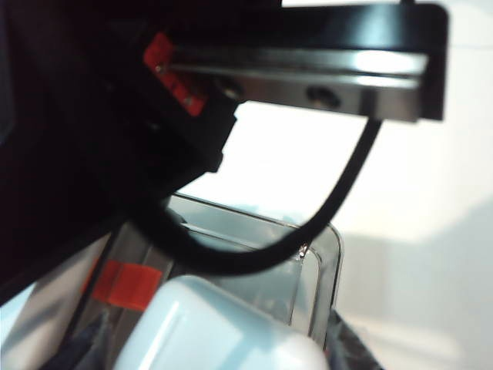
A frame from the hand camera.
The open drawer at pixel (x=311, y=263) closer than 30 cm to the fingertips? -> yes
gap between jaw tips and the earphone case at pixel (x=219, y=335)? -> 1.1 cm from the fingertips.
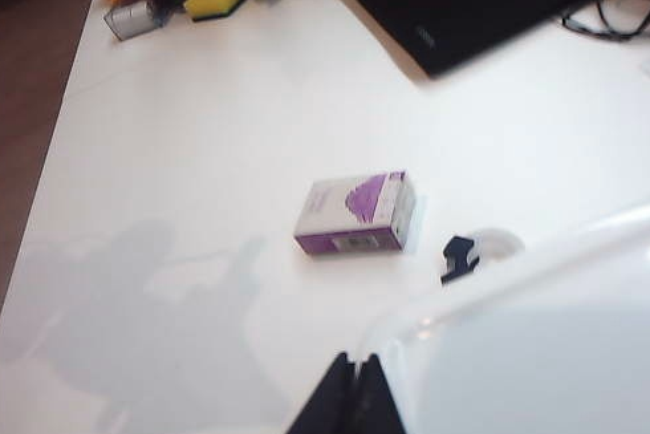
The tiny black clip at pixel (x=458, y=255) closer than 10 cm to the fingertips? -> no
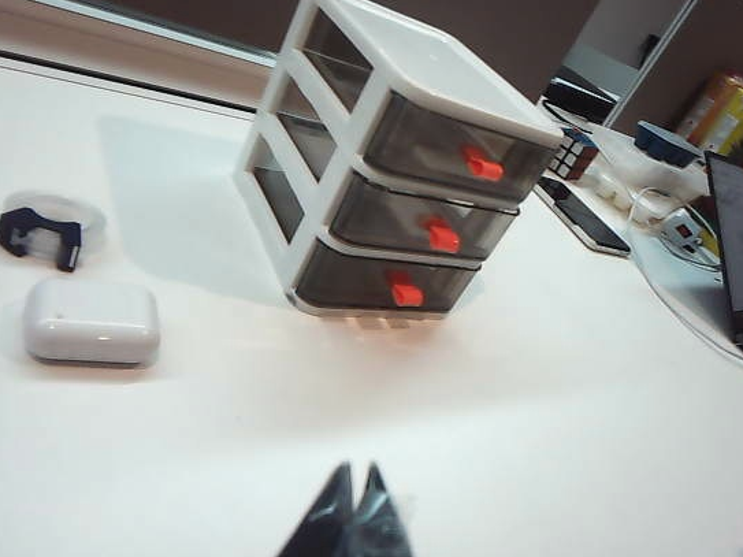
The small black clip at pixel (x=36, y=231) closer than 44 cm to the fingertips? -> yes
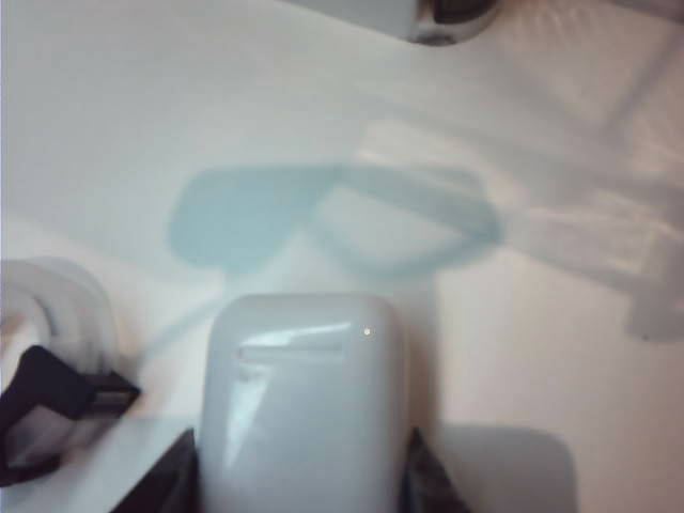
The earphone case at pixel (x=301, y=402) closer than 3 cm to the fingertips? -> yes
